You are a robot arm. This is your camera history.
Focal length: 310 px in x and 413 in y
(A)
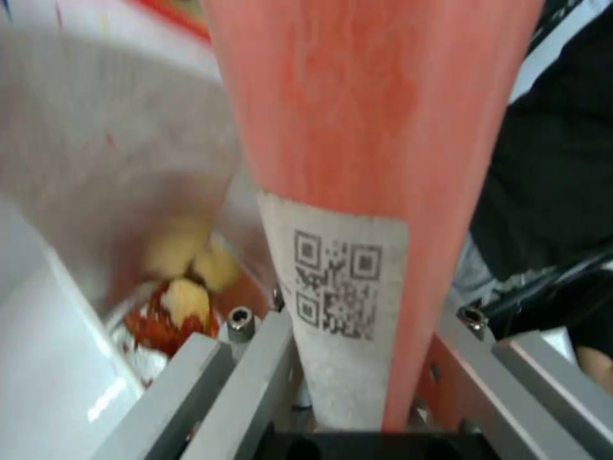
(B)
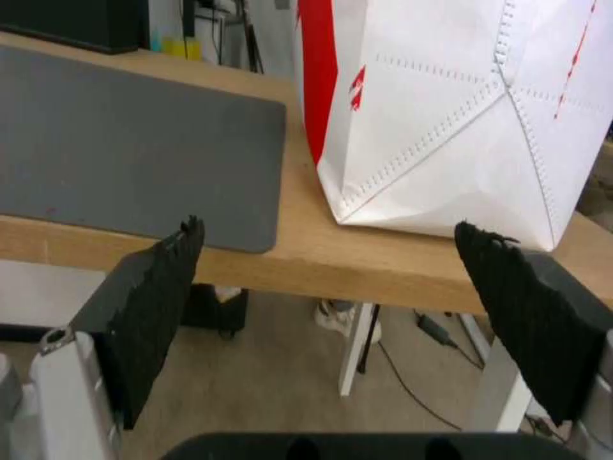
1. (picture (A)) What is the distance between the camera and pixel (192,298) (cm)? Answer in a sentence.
The distance from the camera to pixel (192,298) comes out to 39.0 cm.
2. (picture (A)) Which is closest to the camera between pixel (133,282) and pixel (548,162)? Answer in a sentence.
Of pixel (133,282) and pixel (548,162), nearest the camera position is pixel (133,282).
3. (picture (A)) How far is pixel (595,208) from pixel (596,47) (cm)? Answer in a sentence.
The straight-line distance between pixel (595,208) and pixel (596,47) is 21.1 cm.
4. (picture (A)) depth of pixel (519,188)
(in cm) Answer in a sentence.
Relative to the camera, pixel (519,188) sits at a depth of 60.0 cm.
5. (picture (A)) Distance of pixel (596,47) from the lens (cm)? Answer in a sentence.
The estimated depth of pixel (596,47) from the camera is 53.6 cm.
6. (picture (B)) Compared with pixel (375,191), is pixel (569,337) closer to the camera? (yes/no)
Yes.
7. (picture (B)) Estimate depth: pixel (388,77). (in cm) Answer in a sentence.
In camera coordinates, pixel (388,77) has a depth of 20.7 cm.
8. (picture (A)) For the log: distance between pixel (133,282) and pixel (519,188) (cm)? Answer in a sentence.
Going straight from pixel (133,282) to pixel (519,188) covers 67.0 cm.
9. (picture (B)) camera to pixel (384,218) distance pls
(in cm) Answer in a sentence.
The estimated depth of pixel (384,218) from the camera is 22.9 cm.
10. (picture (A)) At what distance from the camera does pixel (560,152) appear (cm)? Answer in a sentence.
The image puts pixel (560,152) at a depth of 54.8 cm.
